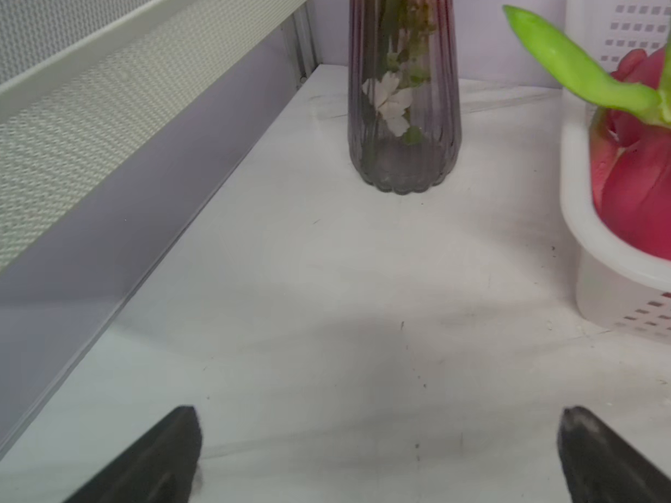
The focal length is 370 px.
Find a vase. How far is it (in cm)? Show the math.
Location: (403, 68)
Edges: (349, 47), (454, 44)
Size in the image = √((454 - 349)² + (47 - 44)²) = 105 px
True size ≈ 7.5 cm
Depth = focal length · true size / size in the image = 370 · 7.5 / 105 = 26.4 cm
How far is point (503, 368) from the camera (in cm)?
22.5
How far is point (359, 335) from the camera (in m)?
0.246
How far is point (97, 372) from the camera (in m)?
0.245
